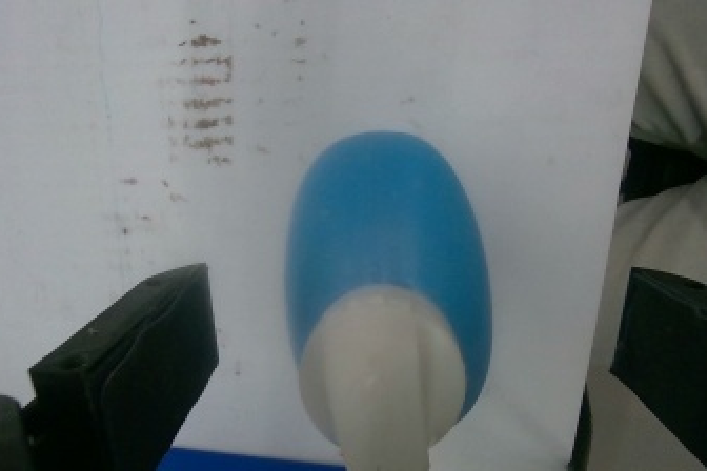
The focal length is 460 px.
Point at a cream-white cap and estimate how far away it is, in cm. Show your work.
Location: (386, 316)
Edge pixels: (335, 303), (430, 446)
Apparent span = √((430 - 335)² + (446 - 303)²) = 172 px
Actual span ≈ 3.3 cm
Distance = focal length · actual span / apparent span = 460 · 3.3 / 172 = 8.8 cm
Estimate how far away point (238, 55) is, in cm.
25.5
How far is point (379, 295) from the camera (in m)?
0.09
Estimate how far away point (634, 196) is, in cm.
50.1
